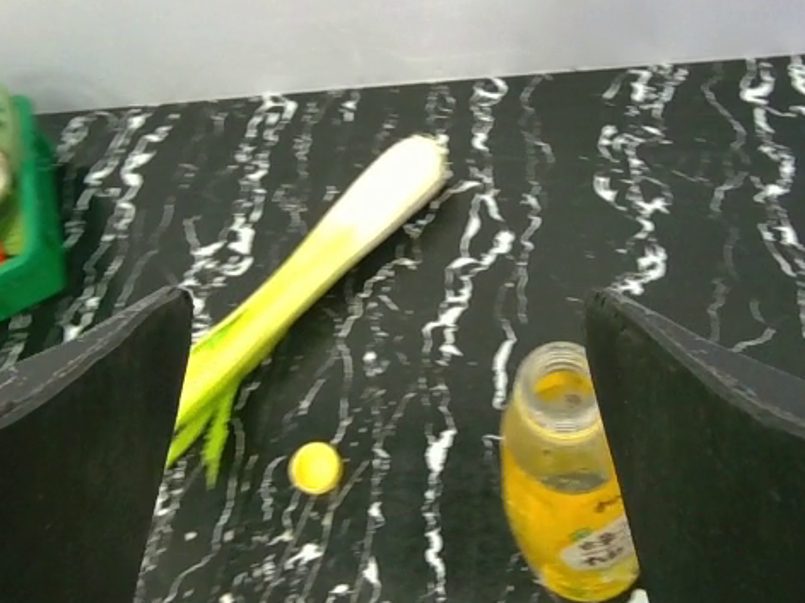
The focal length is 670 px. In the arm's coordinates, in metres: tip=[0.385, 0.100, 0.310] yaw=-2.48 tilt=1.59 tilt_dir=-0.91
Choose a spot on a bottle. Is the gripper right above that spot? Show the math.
Bottle: at (559, 487)
Where the gripper would land: (535, 600)
Offset right in the picture ≈ 0.027 m
Offset up in the picture ≈ 0.002 m
Picture right, in the arm's axes = (cos(yaw), sin(yaw)) = (cos(-2.48), sin(-2.48)) = (-0.789, -0.614)
Picture up, in the arm's axes = (-sin(yaw), cos(yaw)) = (0.614, -0.789)
Move = offset right * picture right + offset up * picture up = 0.027 * (-0.789, -0.614) + 0.002 * (0.614, -0.789) = (-0.020, -0.018) m
Target = tip + move = (0.385, 0.100) + (-0.020, -0.018) = (0.365, 0.082) m
Length of the move = sqrt((-0.020)^2 + (-0.018)^2) = 0.027 m
Lined up (within 0.02 m)? 0.027 >= 0.02, so no
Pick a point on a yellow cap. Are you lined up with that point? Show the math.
Yellow cap: at (317, 463)
Where the gripper would land: (535, 600)
Offset right in the picture ≈ -0.125 m
Offset up in the picture ≈ 0.082 m
Picture right, in the arm's axes = (cos(yaw), sin(yaw)) = (cos(-2.48), sin(-2.48)) = (-0.789, -0.614)
Picture up, in the arm's axes = (-sin(yaw), cos(yaw)) = (0.614, -0.789)
Move = offset right * picture right + offset up * picture up = -0.125 * (-0.789, -0.614) + 0.082 * (0.614, -0.789) = (0.149, 0.012) m
Target = tip + move = (0.385, 0.100) + (0.149, 0.012) = (0.534, 0.112) m
Length of the move = sqrt(0.149^2 + 0.012^2) = 0.149 m
Lined up (within 0.02 m)? 0.149 >= 0.02, so no
